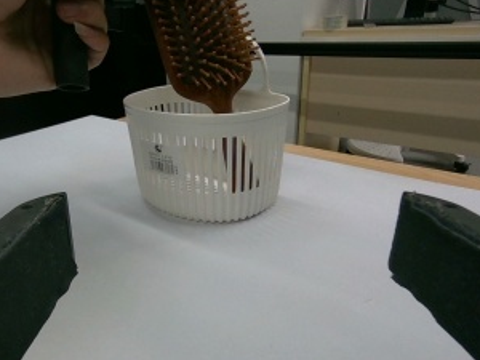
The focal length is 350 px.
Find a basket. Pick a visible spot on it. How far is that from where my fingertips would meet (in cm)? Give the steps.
Where the fingertips would meet: at (228, 203), depth ≈ 11.2 cm
Basket: at (207, 156), depth ≈ 28.3 cm
Ahead = object depth − fingertip depth = 28.3 − 11.2 = 17.1 cm
Right of the fingertips ≈ -0.4 cm
Down from the fingertips ≈ -2.9 cm
Straight-line distance = √(ahead² + right² + down²) = √(17.1² + (-0.4)² + (-2.9)²) = 17.3 cm
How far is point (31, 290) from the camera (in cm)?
7.2
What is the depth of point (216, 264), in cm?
26.2
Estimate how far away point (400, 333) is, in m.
0.197
